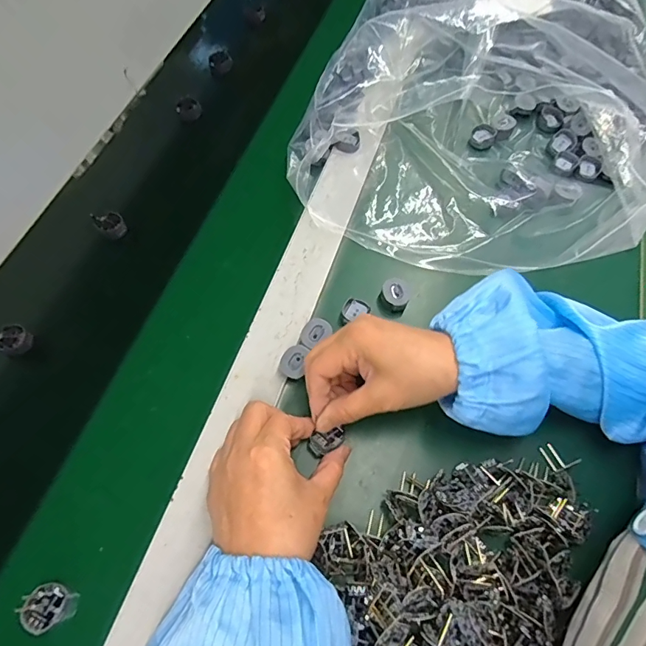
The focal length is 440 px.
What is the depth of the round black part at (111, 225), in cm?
44.7
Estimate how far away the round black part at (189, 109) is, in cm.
53.7
